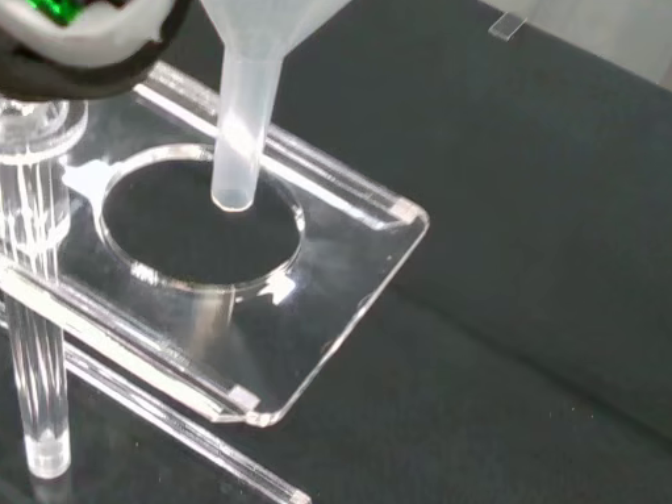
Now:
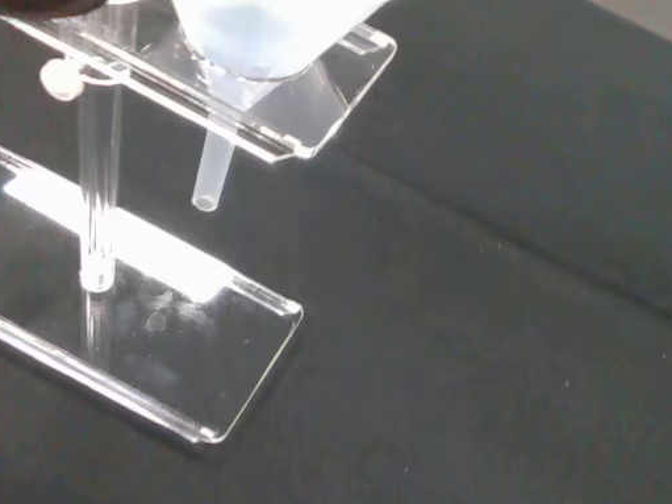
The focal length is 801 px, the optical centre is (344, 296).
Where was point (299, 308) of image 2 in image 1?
[307, 501]
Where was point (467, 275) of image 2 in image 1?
[529, 450]
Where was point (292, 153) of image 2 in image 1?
[242, 416]
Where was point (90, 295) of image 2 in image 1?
[37, 482]
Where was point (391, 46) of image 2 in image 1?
[420, 221]
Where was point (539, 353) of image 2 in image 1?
out of view
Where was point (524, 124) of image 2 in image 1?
[603, 244]
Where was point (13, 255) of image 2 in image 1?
out of view
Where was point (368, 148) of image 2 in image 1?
[411, 275]
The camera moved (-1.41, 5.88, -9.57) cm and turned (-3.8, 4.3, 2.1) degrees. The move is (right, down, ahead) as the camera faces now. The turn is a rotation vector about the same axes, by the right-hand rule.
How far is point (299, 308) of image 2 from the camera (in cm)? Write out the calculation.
Match in image 1: (307, 501)
Lens distortion: small
With the camera's turn undone = (307, 501) rotated by (3.8, -4.3, -2.1) degrees = (254, 449)
Shift in y = 449 - 308 = 141 px
Pixels from centre = 449 - 296 = 153 px
Depth = (focal length * move down - pixels from centre * move ahead) / shift = (801 * 5.88 - 153 * (-9.57)) / 141 = (4709.88 - (-1464.21)) / 141 = 6174.09 / 141 = 43.8 cm
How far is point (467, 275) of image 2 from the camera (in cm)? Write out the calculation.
Match in image 1: (529, 450)
Lens distortion: small
With the camera's turn undone = (529, 450) rotated by (3.8, -4.3, -2.1) degrees = (469, 388)
Shift in y = 388 - 275 = 113 px
Pixels from centre = 388 - 296 = 92 px
Depth = (focal length * move down - pixels from centre * move ahead) / shift = (801 * 5.88 - 92 * (-9.57)) / 113 = (4709.88 - (-880.44)) / 113 = 5590.32 / 113 = 49.5 cm
